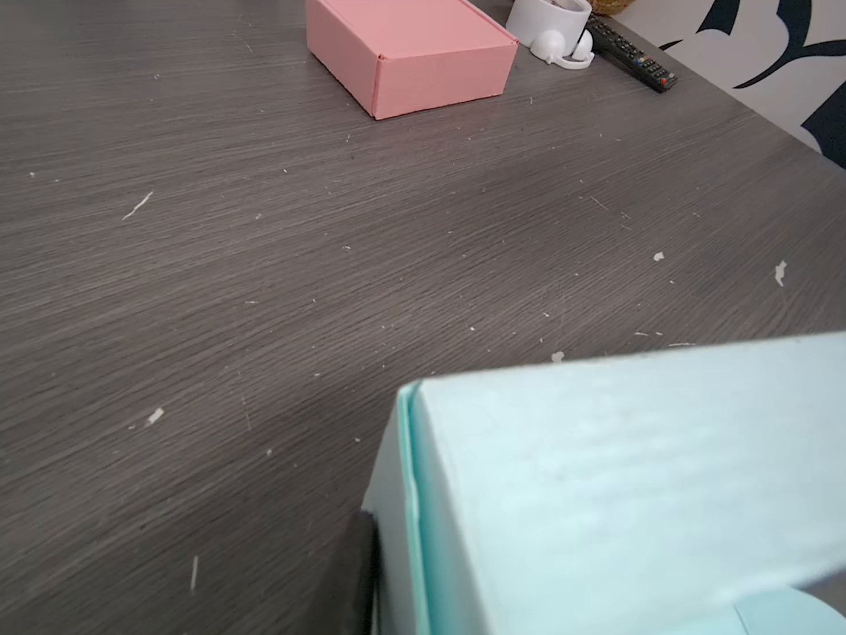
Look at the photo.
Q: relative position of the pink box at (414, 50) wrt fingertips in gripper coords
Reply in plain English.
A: 11 millimetres right, 123 millimetres up and 274 millimetres forward, gripper frame.
